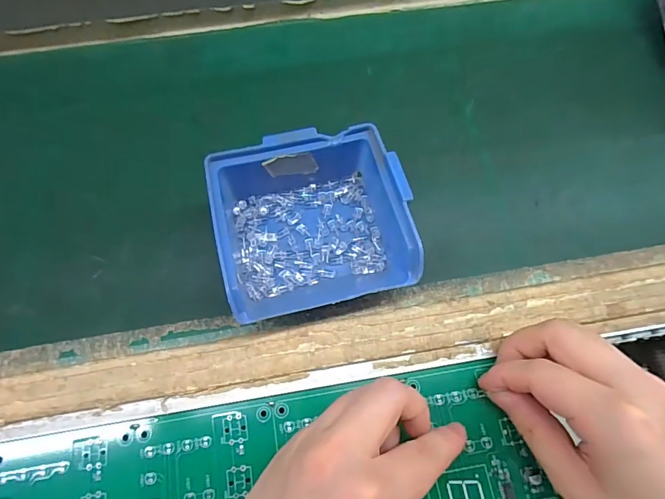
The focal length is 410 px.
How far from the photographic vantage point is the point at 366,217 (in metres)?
0.267

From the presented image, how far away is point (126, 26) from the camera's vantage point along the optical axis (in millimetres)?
314

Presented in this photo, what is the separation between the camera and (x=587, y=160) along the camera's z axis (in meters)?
0.296

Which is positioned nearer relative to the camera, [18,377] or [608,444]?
[608,444]

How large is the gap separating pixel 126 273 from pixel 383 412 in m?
0.176

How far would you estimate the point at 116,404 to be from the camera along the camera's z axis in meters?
0.226

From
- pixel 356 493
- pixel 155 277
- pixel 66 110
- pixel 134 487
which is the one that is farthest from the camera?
pixel 66 110

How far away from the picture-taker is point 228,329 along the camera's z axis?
239 millimetres

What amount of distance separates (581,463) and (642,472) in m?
0.028

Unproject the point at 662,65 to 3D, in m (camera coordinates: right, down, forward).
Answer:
(0.248, -0.138, 0.319)

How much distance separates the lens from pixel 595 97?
1.020 ft

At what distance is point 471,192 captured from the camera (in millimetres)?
282

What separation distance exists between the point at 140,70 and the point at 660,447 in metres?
0.384

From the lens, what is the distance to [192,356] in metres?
0.235

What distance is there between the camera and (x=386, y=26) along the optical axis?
13.13 inches

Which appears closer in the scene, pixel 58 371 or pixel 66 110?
pixel 58 371

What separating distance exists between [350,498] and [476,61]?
0.306 m

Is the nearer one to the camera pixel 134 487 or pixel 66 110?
pixel 134 487

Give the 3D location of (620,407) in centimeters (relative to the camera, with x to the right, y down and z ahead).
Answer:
(12.0, 6.6, 17.6)

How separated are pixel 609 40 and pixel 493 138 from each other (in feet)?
0.430

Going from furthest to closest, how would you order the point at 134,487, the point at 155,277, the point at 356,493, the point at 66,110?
the point at 66,110
the point at 155,277
the point at 134,487
the point at 356,493

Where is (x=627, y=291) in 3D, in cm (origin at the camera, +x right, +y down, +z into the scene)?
(18.0, 2.6, 25.8)

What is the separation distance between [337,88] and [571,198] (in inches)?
7.20
